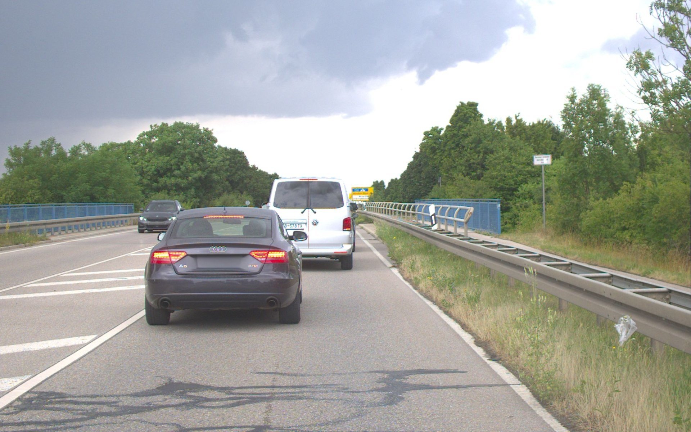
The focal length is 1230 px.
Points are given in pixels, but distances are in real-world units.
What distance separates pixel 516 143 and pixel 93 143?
25.6m

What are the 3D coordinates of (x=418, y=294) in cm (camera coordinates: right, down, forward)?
(118, 129, 1927)

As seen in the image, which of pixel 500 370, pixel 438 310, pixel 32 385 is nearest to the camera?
pixel 32 385

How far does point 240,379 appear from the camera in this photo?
1046 centimetres

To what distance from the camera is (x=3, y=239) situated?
37754 millimetres

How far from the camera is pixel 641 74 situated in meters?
23.9

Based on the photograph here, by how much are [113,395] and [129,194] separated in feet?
204

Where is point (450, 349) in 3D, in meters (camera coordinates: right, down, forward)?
(1.07, 1.37, 12.35)

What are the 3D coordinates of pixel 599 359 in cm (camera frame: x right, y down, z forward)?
(204, 117, 982)

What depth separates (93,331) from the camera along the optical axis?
559 inches

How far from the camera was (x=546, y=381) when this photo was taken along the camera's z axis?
888cm

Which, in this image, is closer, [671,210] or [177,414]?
[177,414]

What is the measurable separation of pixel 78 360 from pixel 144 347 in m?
1.14

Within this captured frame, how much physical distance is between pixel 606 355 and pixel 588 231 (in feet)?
88.1

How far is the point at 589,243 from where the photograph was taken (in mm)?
34120

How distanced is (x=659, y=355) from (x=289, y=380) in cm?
303

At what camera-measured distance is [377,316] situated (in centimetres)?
1584

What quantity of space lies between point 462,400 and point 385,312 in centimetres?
691

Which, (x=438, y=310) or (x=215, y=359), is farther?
(x=438, y=310)

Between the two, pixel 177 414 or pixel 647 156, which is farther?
pixel 647 156

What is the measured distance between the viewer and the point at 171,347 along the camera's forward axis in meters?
13.2

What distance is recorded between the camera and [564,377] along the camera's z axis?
896 cm

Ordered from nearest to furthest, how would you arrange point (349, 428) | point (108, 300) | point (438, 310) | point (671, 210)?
point (349, 428)
point (438, 310)
point (108, 300)
point (671, 210)
